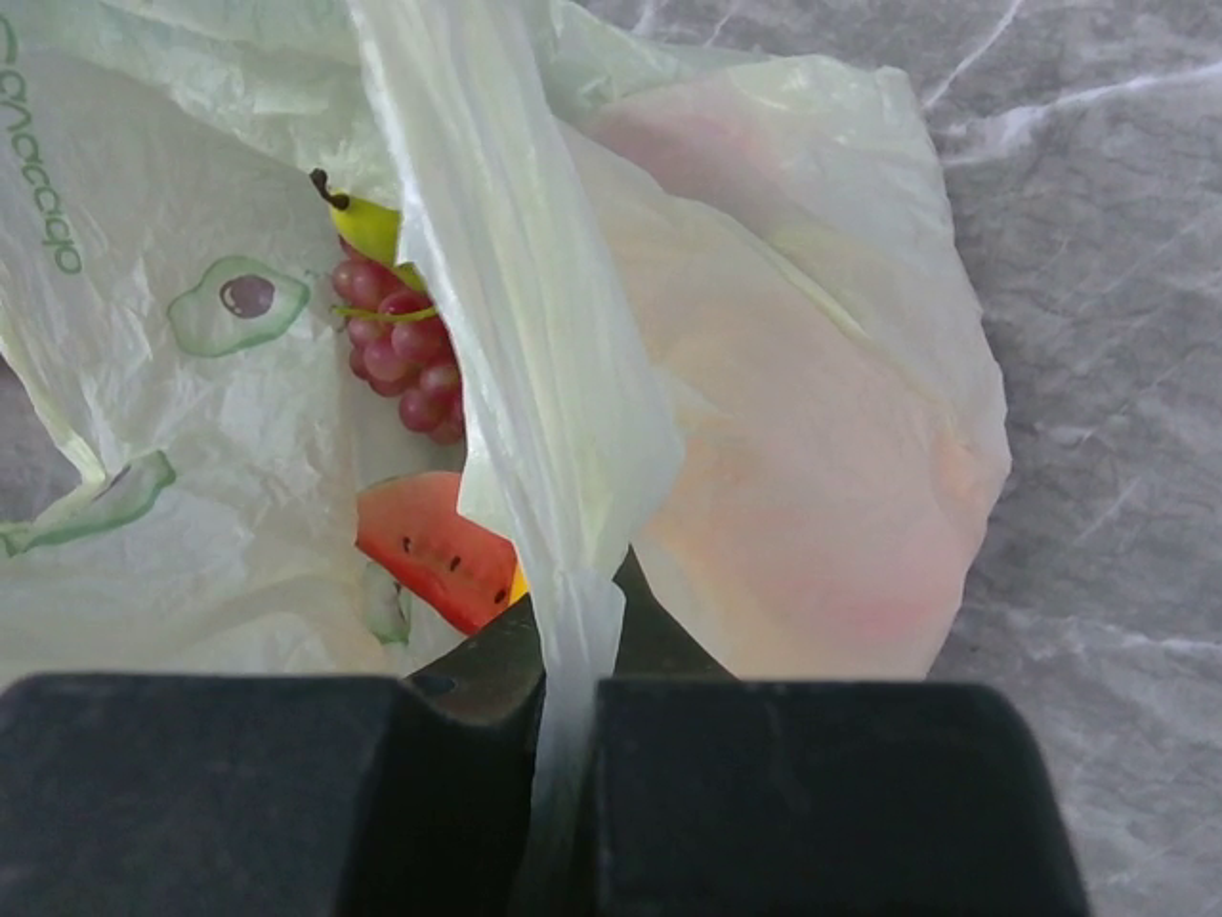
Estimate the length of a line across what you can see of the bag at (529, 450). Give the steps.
Real span ≈ 31.3 cm
Opposite edges: (63, 450), (1007, 450)
Apparent span = 1007 − 63 = 944 px
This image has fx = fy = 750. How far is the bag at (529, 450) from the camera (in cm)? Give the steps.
Distance from the camera = focal length × real span / apparent span = 750 × 31.3 / 944 = 24.9 cm
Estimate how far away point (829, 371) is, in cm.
25.2
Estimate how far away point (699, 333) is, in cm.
24.4
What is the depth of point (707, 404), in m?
0.24
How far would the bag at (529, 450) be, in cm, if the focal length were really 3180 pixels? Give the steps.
Distance from the camera = focal length × real span / apparent span = 3180 × 31.3 / 944 = 105.4 cm
